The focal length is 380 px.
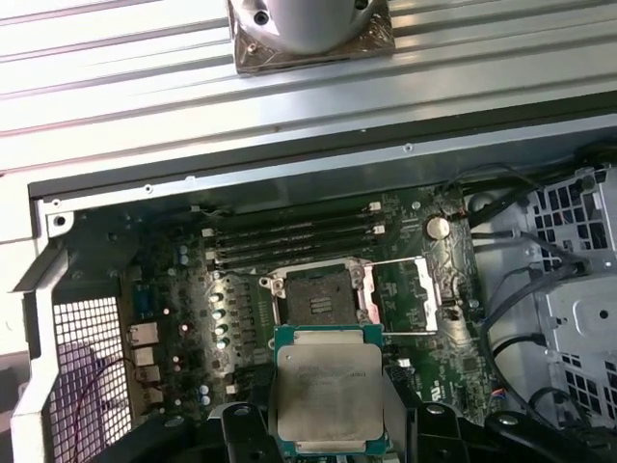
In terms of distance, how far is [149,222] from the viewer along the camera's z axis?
0.305m

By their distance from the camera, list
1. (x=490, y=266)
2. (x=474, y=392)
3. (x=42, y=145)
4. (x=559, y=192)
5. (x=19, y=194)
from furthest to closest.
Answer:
(x=42, y=145), (x=490, y=266), (x=474, y=392), (x=559, y=192), (x=19, y=194)

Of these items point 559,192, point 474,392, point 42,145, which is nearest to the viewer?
point 559,192

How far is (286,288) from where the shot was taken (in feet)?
1.113

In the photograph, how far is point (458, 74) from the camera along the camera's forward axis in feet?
1.229

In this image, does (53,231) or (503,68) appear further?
(503,68)

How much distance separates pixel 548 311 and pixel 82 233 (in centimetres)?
30.7

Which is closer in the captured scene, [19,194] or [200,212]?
[19,194]

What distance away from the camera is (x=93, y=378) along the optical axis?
0.261m

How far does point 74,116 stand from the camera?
1.255 ft

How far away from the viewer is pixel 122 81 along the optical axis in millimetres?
386

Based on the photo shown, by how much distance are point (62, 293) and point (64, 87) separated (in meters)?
0.251

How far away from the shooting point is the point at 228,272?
0.344 metres

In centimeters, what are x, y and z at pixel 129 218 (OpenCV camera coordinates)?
(-13.1, -1.3, 28.4)

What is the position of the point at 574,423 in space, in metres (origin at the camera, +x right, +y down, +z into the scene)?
(0.201, 0.141, 0.284)

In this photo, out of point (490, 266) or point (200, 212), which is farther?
point (490, 266)

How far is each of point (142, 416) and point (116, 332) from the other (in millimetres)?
73

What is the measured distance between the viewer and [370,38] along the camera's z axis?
0.371m

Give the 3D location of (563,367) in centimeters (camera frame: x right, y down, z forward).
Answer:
(22.9, 11.8, 33.7)

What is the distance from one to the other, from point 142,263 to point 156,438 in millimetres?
267

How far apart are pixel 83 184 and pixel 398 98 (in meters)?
0.292

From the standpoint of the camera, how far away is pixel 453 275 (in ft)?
1.117

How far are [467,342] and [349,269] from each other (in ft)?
0.401
